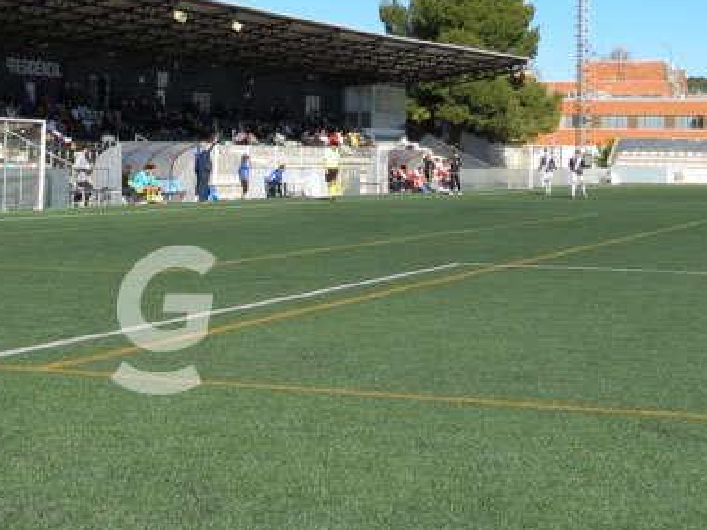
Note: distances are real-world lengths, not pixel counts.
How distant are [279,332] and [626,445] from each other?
412 centimetres

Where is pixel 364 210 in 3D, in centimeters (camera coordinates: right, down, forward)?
(23, -147, 3378)

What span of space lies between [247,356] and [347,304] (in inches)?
133

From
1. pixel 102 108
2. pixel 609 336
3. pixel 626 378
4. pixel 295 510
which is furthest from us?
pixel 102 108

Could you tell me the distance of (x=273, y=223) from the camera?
2661 centimetres

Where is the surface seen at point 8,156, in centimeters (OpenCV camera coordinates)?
(-890, -277, 3187)

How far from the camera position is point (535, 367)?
8.33 m

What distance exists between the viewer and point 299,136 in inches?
2379

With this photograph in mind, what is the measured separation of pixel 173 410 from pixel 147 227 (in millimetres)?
17901

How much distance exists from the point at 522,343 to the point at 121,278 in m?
5.83

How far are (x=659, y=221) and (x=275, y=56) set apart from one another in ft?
105

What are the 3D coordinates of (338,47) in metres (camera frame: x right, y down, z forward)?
(-0.71, -9.87, 57.29)

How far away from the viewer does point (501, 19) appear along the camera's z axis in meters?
71.8

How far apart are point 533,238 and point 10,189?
573 inches

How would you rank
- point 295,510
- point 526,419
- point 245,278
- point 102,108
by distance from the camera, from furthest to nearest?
point 102,108 → point 245,278 → point 526,419 → point 295,510

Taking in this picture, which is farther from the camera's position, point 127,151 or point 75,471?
point 127,151

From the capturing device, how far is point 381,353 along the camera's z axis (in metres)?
8.82

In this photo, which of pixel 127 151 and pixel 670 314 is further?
pixel 127 151

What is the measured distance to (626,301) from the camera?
12668 millimetres

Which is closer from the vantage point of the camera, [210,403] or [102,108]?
[210,403]

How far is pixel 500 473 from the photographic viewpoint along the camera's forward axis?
5439mm

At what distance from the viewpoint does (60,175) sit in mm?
34644

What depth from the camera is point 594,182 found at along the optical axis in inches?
2897
